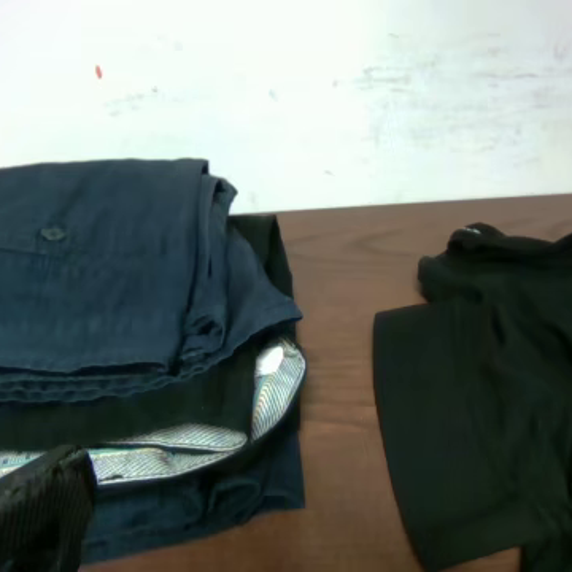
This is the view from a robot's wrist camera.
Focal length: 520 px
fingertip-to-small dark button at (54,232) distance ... 29.5 cm
